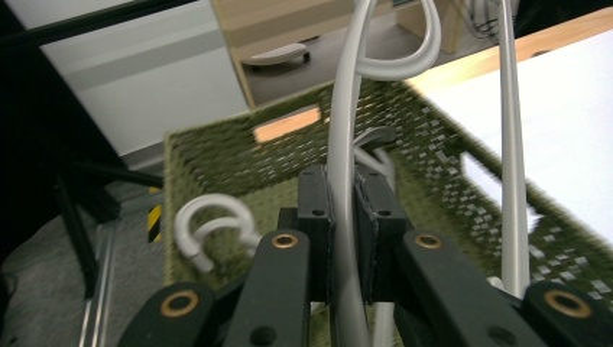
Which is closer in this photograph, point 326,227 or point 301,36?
point 326,227

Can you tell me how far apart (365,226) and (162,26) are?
4.406 feet

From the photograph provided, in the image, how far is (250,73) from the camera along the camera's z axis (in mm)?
1931

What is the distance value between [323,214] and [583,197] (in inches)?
14.86

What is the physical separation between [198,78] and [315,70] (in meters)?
0.726

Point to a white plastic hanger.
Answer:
[343, 130]

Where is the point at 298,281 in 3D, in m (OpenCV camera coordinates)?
(-0.001, 0.021, 0.061)

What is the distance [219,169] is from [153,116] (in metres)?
1.154

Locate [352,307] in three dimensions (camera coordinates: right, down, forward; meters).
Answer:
(0.012, 0.035, 0.081)

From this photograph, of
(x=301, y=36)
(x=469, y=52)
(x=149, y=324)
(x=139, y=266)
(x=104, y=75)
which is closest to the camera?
(x=149, y=324)

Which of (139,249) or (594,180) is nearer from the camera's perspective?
(594,180)

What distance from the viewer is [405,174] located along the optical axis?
381mm

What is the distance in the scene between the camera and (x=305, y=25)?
4.559ft

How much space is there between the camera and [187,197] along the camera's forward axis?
312mm

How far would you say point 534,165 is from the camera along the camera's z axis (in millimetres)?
366

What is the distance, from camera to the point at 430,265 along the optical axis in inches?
2.52

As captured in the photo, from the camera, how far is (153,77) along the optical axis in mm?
1263

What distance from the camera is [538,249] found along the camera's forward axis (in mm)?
220
